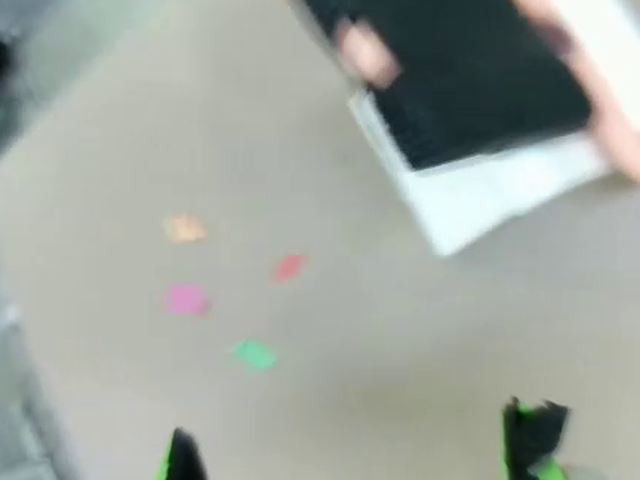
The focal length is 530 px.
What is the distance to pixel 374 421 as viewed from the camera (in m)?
0.308

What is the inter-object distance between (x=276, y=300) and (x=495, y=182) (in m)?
0.167

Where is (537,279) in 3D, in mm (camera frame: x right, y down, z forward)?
(119, 20, 277)

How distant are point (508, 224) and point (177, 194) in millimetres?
215

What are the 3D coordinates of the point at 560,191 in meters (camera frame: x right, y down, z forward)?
(0.131, -0.029, 0.273)

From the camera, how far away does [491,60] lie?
0.163m

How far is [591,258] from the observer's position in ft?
0.876

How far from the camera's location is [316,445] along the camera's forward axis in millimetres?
320

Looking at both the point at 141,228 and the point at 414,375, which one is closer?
the point at 414,375

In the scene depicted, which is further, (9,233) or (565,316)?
(9,233)

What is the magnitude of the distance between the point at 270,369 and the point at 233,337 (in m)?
0.033

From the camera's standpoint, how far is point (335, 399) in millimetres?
316

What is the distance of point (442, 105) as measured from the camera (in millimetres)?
145

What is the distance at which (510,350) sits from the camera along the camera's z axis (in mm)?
281

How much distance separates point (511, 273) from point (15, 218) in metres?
0.394

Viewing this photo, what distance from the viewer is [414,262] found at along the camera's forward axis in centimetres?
30.1

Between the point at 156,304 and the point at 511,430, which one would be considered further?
the point at 156,304
